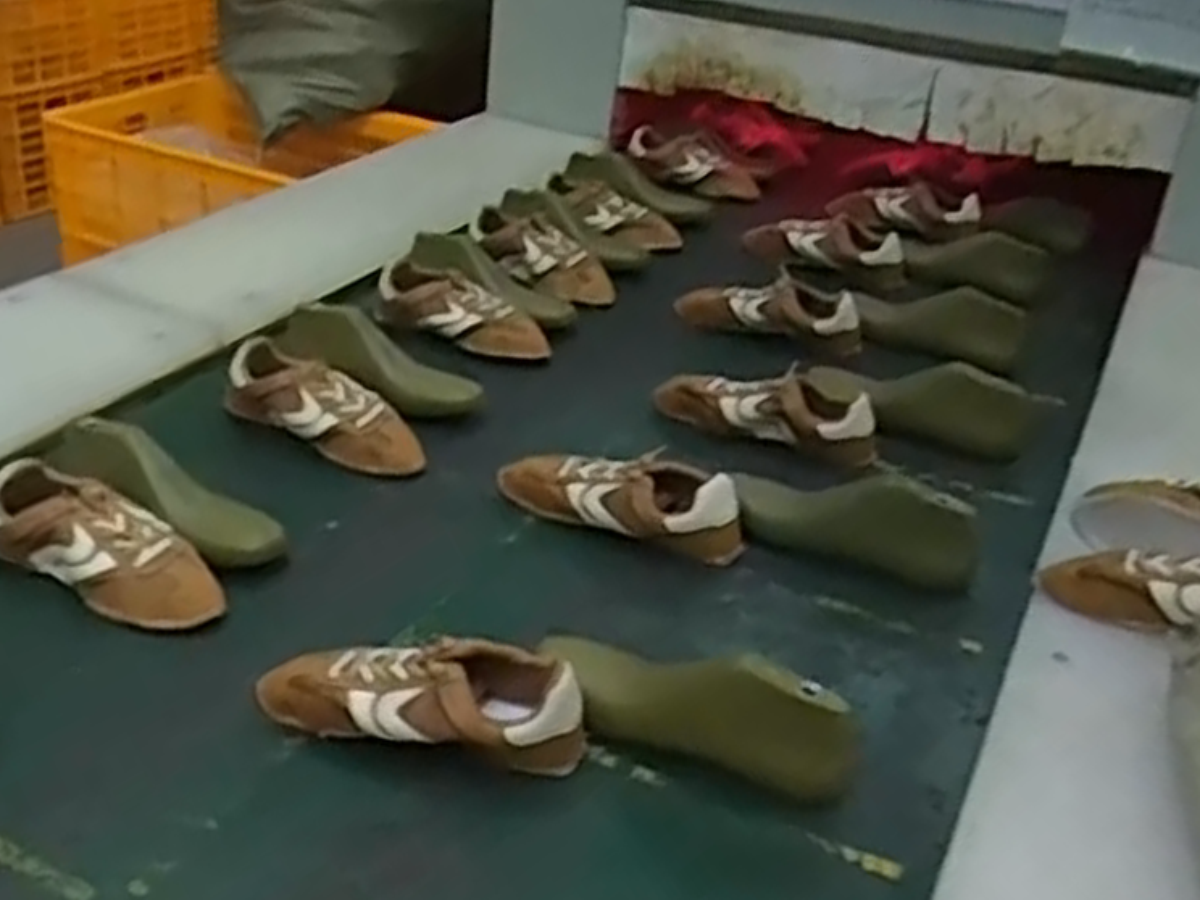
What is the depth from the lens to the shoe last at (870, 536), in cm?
115.7
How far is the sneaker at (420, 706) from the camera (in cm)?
90.1
